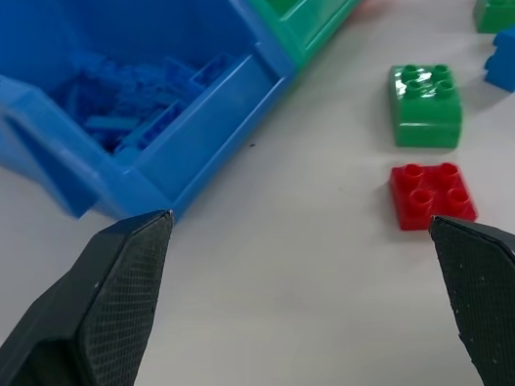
> Splitting the photo down the middle, which half would be safe to throw away if the green block located at [425, 100] is needed, left or right?
left
> If this photo were flipped upside down, would the green block located at [425, 100] appear below the red block located at [425, 191]?
yes
